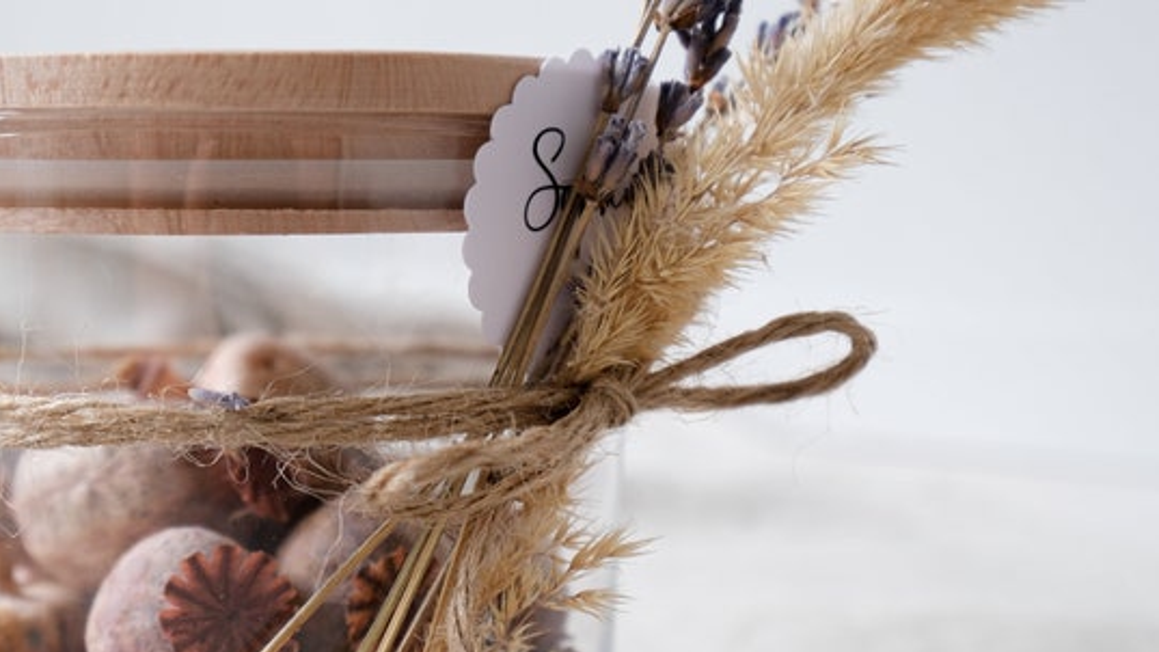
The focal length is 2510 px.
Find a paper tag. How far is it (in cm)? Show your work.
Pixel: (527, 184)
Opposite edges: (482, 333), (577, 52)
Size in pixels = √((577 − 482)² + (333 − 52)²) = 297 px
Physical size ≈ 4.0 cm
Distance from the camera = focal length × physical size ÷ size in pixels = 2510 × 4.0 ÷ 297 = 33.8 cm
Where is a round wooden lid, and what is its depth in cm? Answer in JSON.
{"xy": [186, 85], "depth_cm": 32.3}
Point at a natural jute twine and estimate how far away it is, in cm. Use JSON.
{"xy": [415, 486], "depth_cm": 32.2}
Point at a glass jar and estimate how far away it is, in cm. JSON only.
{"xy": [188, 540], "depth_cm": 35.1}
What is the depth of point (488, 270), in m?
0.339
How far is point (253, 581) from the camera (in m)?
0.343
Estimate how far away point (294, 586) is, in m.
0.350
